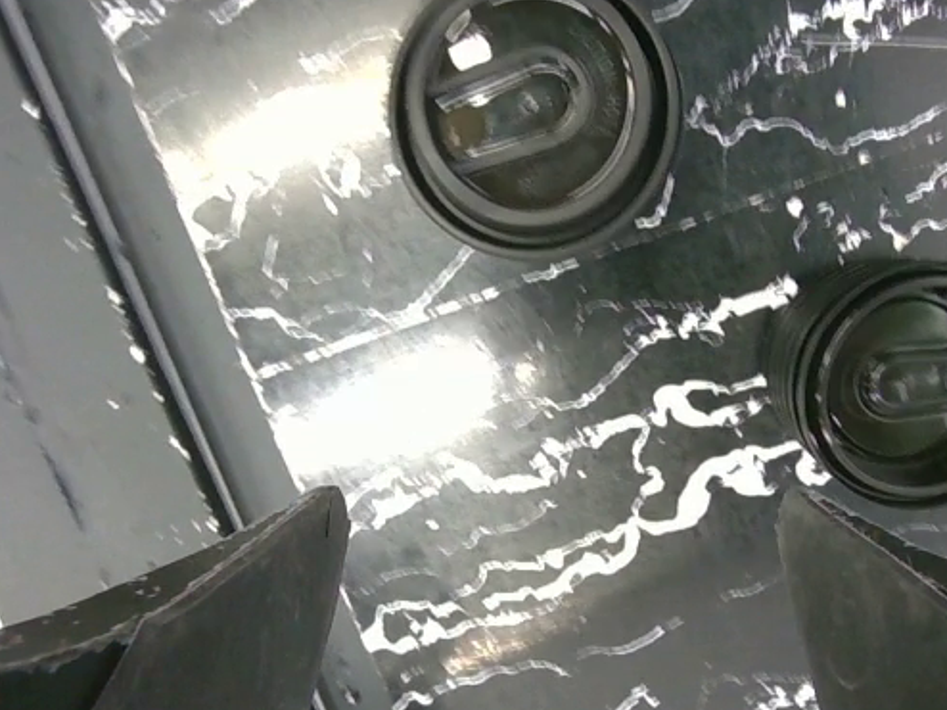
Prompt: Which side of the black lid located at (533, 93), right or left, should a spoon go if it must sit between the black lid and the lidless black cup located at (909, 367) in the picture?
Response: right

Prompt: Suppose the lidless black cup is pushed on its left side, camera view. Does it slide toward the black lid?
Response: no

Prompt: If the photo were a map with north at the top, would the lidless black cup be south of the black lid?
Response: yes

